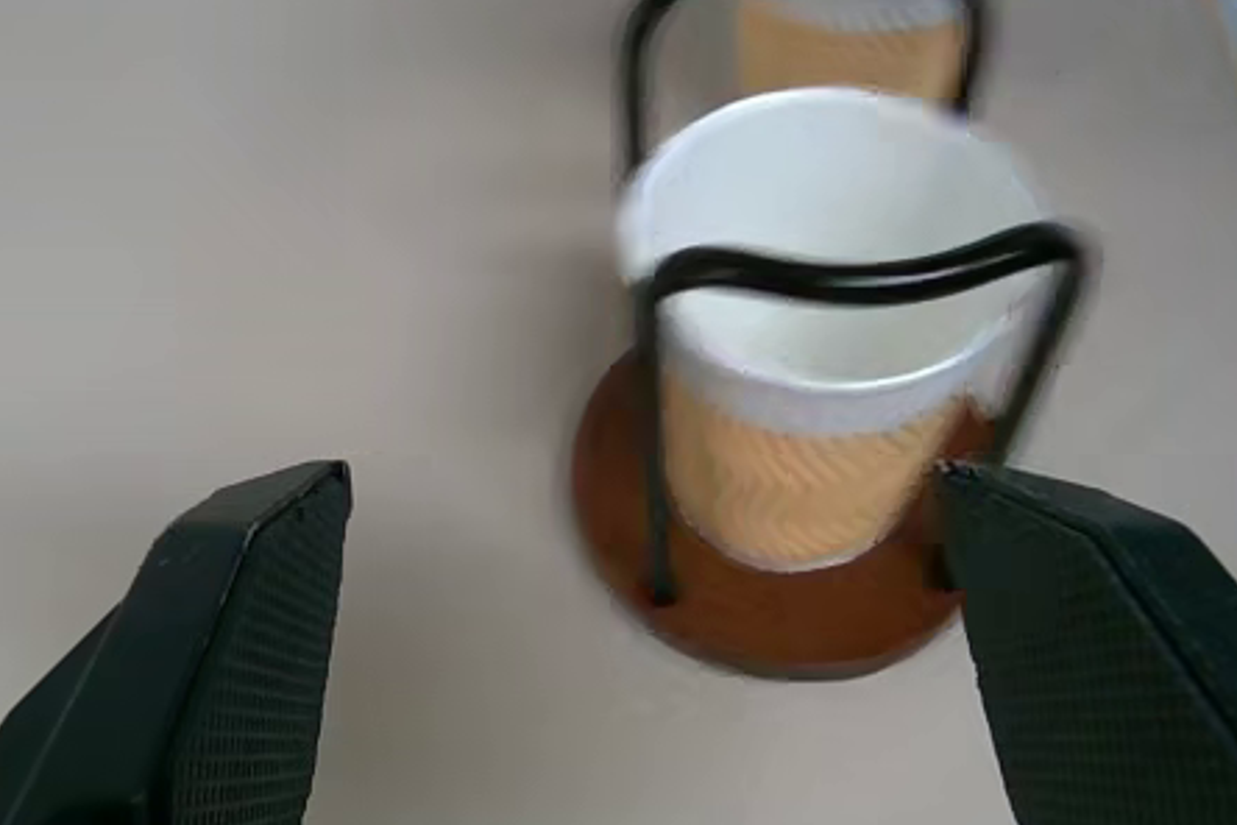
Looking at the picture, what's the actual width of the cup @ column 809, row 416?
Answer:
0.078 m
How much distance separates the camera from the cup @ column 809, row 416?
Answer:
0.203 m
